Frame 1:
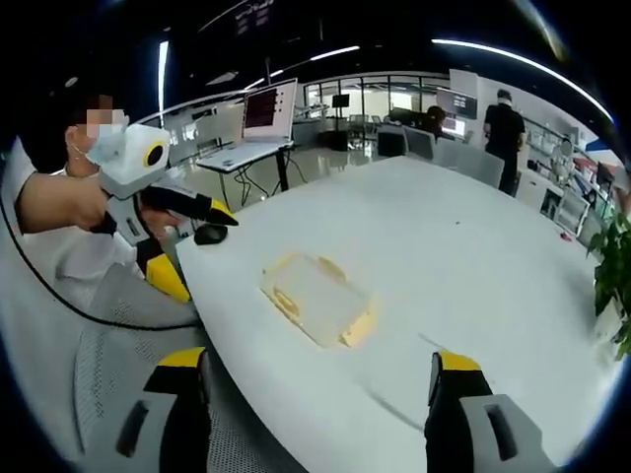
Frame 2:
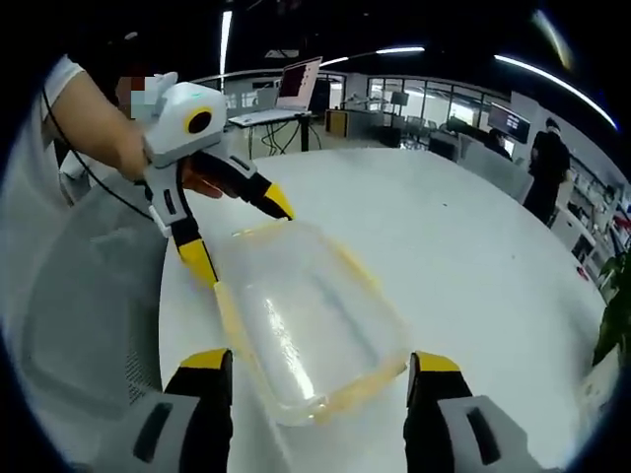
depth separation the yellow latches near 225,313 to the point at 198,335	5 cm
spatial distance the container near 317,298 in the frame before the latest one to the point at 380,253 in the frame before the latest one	16 cm
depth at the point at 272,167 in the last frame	57 cm
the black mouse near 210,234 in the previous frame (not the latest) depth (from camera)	45 cm
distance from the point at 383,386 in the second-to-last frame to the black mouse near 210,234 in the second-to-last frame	47 cm
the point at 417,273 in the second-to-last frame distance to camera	34 cm
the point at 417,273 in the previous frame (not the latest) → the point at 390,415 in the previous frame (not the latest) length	24 cm
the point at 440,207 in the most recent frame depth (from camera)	42 cm
